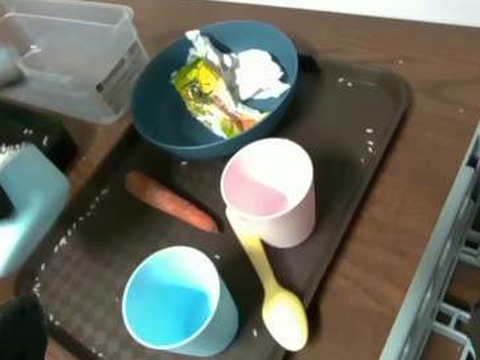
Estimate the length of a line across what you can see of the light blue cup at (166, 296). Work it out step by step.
Real span ≈ 8.6 cm
Endpoints: (126, 289), (236, 309)
Apparent span = sqrt((236 - 126)^2 + (309 - 289)^2) = 112 px
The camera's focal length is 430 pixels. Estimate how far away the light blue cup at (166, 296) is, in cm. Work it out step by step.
Distance = focal length * real span / apparent span = 430 * 8.6 / 112 = 33.0 cm
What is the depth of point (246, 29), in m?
0.54
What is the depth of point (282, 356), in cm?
34.9
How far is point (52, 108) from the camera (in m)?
0.62
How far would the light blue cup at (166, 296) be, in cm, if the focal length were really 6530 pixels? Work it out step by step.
Distance = focal length * real span / apparent span = 6530 * 8.6 / 112 = 501.4 cm
